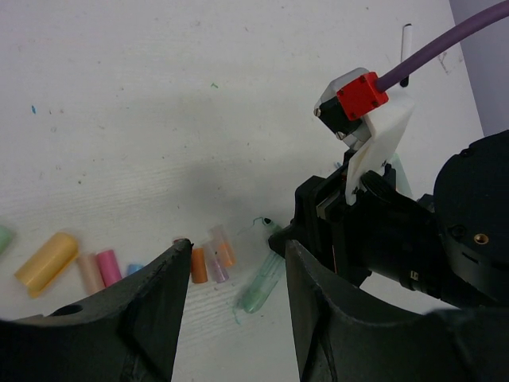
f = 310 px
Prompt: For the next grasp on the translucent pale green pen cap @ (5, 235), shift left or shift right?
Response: Left

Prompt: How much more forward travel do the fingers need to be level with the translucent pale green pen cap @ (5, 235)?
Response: 3.9 centimeters

